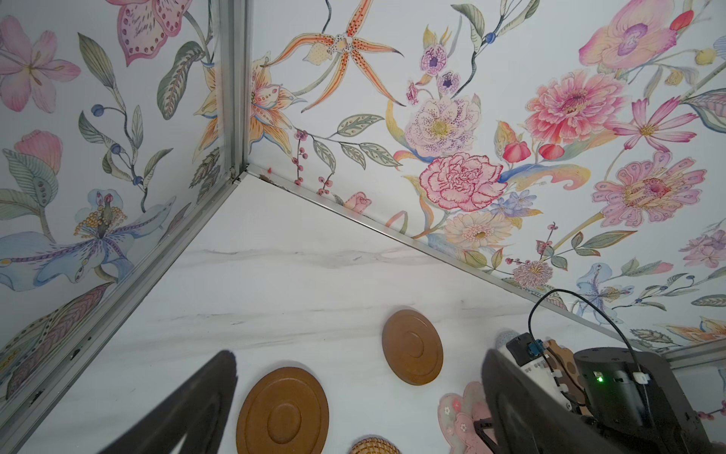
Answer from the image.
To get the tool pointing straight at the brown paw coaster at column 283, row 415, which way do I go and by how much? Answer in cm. left: 9.1 and down: 25.4
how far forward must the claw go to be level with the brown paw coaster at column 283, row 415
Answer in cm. 12.1
